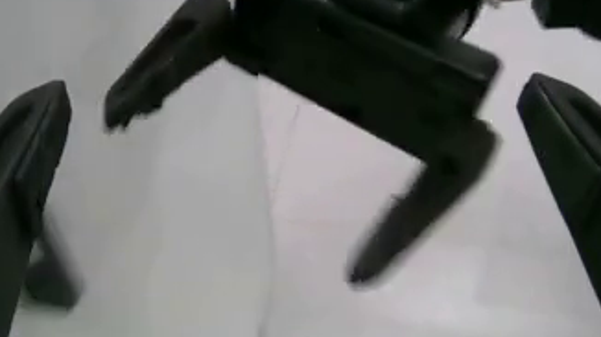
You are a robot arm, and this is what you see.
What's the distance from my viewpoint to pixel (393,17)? Roughly 22.3cm.
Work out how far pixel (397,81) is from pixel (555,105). That's roughly 11.5cm.
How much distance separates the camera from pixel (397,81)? Estimated at 23.3cm.
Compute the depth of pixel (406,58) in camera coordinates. Roughly 22.6cm.
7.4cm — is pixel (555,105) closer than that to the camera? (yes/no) No.
